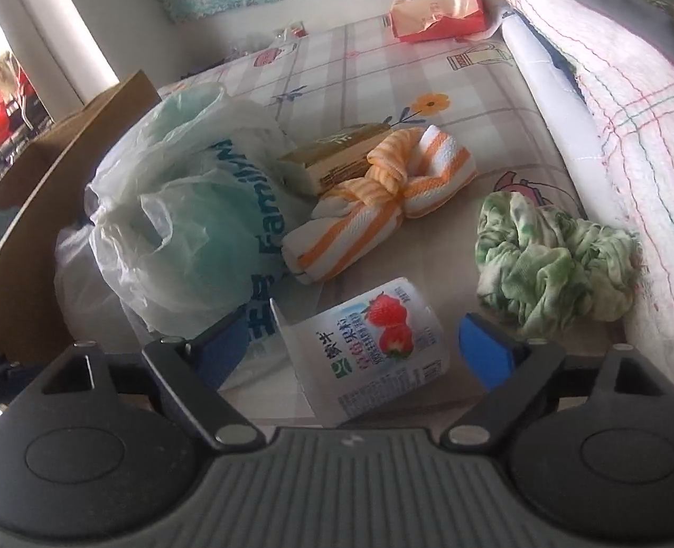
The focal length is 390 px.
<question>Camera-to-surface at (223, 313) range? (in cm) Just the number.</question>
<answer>21.7</answer>
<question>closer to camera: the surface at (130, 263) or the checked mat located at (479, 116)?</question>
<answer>surface at (130, 263)</answer>
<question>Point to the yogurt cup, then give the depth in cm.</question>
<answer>(373, 343), 15.7 centimeters</answer>
